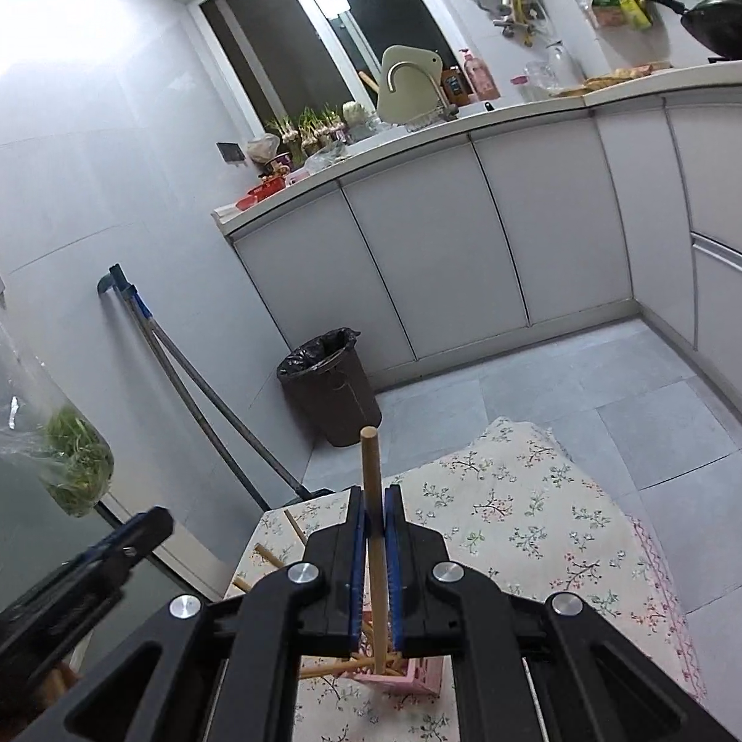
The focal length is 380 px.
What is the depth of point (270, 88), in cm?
126.9
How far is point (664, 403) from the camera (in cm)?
77.0
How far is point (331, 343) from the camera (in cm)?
120.3
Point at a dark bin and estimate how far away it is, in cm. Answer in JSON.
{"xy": [322, 375], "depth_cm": 105.4}
